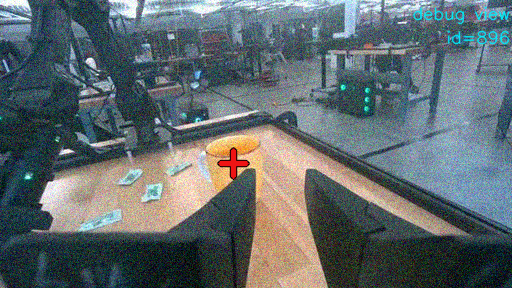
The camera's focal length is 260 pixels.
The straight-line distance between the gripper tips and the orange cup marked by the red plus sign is 26.7 cm.
